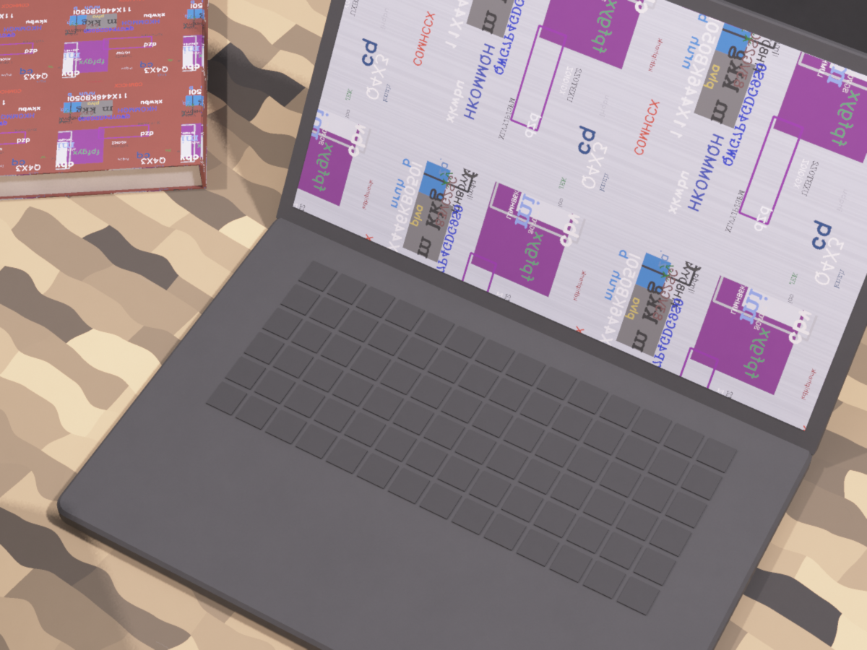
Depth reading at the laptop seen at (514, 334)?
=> 105.3 centimeters.
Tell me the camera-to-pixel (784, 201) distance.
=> 97.4 centimeters.
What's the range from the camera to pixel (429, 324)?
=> 105.6 centimeters.
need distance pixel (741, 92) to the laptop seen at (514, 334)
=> 18.7 centimeters.
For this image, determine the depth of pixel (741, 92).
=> 96.9 centimeters.
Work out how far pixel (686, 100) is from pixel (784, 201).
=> 7.3 centimeters.
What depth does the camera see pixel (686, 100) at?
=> 98.2 centimeters.
